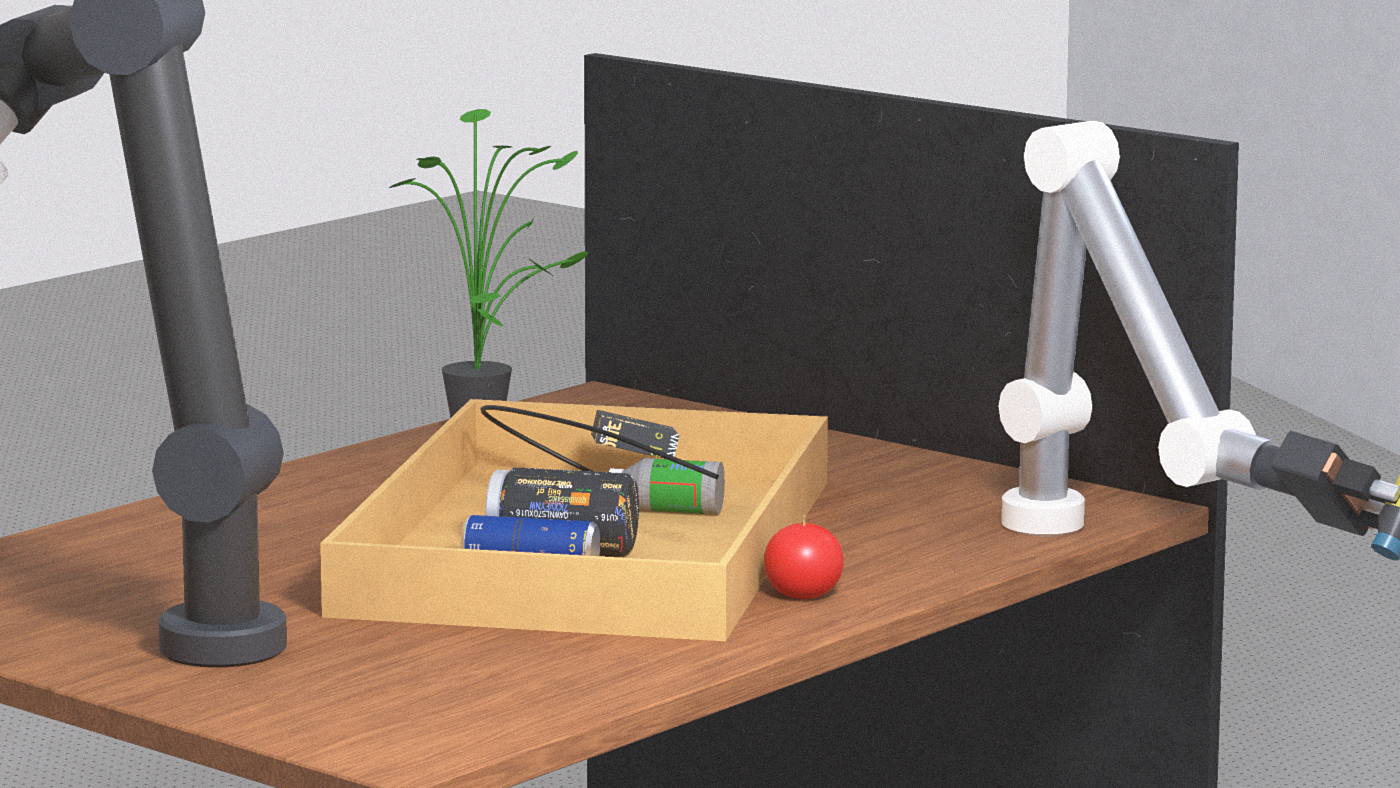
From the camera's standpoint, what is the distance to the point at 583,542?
419.4 cm

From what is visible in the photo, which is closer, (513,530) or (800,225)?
(513,530)

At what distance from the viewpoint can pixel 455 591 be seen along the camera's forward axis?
4050mm

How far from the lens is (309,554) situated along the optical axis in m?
4.30

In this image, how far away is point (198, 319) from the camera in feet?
12.71

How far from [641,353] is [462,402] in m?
0.30

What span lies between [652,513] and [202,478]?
695mm

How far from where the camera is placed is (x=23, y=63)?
4.05m

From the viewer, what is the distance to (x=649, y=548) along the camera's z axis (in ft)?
14.15

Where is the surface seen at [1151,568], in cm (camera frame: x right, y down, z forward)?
(49.0, 18.9, 455.2)

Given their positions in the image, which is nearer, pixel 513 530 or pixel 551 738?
pixel 551 738

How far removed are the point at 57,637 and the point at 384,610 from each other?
315 millimetres

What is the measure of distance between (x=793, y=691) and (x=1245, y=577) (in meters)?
2.46

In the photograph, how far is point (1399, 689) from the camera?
6619 mm

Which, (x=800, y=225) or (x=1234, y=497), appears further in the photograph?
(x=1234, y=497)

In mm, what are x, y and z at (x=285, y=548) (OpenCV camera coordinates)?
(-427, 159, 4322)

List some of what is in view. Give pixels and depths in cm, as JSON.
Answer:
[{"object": "box", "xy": [635, 432], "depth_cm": 445.0}]

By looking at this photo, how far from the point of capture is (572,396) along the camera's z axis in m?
4.97
